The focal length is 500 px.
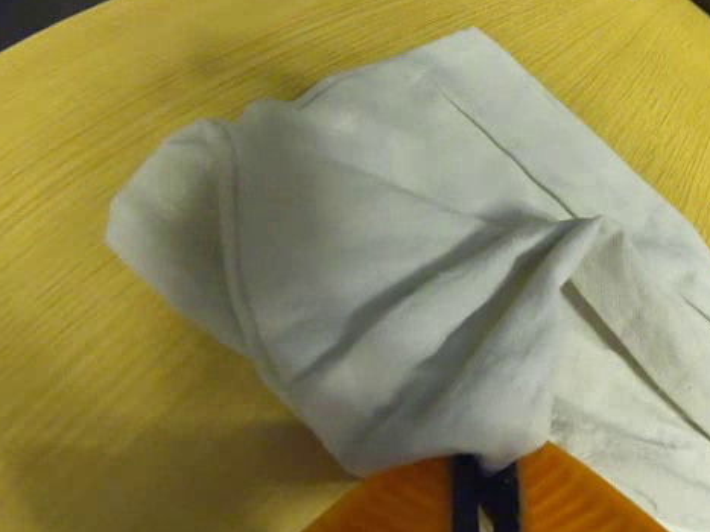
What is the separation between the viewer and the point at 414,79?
0.201 m

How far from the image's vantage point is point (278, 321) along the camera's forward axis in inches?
5.78

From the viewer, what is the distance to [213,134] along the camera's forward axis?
16.9 centimetres

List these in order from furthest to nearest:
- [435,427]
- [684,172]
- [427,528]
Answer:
[684,172] → [435,427] → [427,528]

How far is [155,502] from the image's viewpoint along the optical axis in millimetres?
129

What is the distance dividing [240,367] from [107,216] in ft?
0.265

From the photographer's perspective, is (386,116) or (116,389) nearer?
(116,389)

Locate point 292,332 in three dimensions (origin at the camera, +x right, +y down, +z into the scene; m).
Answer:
(-0.019, 0.023, 0.146)

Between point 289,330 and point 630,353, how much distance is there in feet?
0.422

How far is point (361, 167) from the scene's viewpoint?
174 mm

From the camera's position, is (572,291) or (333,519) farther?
(572,291)

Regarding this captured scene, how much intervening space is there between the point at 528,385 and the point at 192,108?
0.588 ft

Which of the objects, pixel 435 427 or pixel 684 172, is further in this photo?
pixel 684 172

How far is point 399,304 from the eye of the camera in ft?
0.488

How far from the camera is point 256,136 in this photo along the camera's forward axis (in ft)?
0.557

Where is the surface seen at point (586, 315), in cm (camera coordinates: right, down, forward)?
(8.9, 2.4, 17.4)

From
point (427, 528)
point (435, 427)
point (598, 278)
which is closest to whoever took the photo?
point (427, 528)

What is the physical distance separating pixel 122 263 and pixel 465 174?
5.43 inches

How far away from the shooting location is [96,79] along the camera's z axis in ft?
0.638

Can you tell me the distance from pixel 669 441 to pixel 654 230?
0.371 ft

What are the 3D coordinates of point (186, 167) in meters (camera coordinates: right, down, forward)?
(-0.062, -0.037, 0.164)

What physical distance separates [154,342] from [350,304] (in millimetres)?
67

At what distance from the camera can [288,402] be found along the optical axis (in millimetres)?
141
